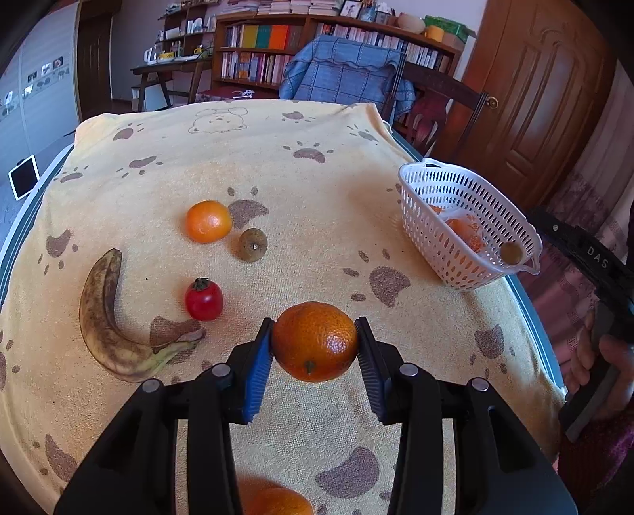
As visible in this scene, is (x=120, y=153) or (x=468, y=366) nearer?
(x=468, y=366)

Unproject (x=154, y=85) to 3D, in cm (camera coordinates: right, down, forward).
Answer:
(-179.1, -196.0, 173.9)

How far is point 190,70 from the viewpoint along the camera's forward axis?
47.62 inches

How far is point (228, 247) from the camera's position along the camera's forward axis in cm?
21.0

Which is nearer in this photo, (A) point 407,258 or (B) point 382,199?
(A) point 407,258

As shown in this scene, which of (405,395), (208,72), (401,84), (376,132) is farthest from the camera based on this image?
(208,72)

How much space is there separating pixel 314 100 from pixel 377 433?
4.187 feet

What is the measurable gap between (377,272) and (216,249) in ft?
0.49

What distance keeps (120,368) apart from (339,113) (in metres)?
0.55

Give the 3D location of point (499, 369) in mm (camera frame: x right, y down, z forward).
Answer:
(189, 111, 180)

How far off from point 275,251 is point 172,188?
14.8 centimetres

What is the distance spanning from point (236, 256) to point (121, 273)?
0.11 m

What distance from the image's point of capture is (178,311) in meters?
0.17

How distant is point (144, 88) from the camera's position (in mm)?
1648

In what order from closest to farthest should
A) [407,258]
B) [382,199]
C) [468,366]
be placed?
[468,366], [407,258], [382,199]

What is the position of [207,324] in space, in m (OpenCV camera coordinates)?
(-0.080, 0.047, 0.165)

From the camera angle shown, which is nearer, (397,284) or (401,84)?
(397,284)

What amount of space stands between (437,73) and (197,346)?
1.17 meters

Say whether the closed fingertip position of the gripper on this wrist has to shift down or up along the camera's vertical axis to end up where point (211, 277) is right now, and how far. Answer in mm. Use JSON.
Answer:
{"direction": "up", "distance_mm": 21}

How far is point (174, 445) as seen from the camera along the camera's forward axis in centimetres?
5.3

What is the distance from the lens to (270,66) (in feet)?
3.97

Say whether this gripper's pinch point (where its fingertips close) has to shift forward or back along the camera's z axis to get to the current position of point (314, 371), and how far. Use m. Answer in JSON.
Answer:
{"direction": "back", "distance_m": 0.034}

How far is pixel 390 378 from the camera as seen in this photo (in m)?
0.08

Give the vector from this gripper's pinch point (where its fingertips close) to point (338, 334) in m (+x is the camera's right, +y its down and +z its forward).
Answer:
(0.010, -0.004, -0.030)

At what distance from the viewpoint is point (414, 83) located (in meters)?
0.80

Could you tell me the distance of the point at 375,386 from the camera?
7.8 centimetres

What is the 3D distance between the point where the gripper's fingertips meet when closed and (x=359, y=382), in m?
0.07
